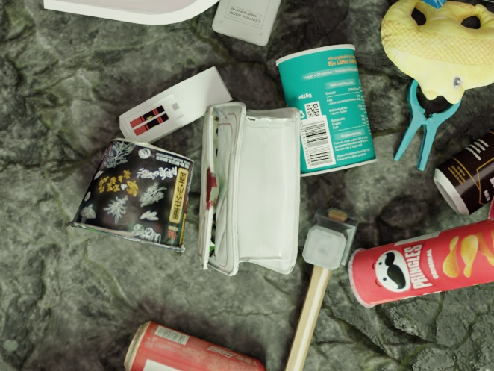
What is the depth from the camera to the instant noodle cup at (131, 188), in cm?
82.2
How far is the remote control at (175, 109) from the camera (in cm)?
87.5
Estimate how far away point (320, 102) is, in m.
0.794
